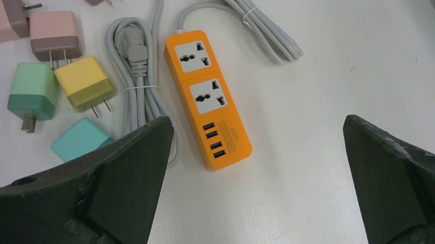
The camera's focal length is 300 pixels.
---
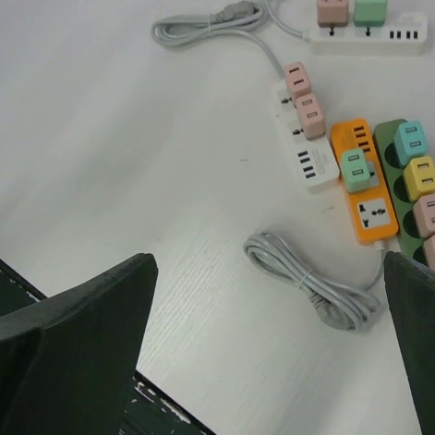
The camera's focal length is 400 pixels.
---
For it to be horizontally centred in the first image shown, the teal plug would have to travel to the right.
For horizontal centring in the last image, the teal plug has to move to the left.
